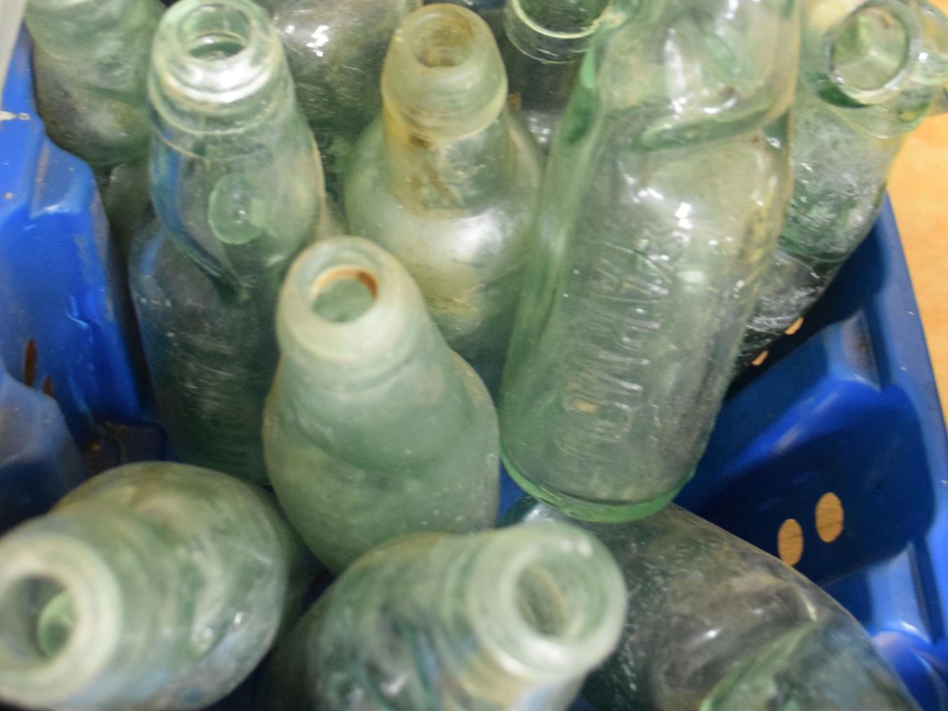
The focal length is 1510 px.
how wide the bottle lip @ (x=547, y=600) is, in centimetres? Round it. 3
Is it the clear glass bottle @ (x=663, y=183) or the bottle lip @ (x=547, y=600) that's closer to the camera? bottle lip
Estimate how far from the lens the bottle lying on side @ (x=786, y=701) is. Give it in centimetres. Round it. 38
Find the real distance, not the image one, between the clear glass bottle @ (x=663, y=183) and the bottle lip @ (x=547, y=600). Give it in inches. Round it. 5
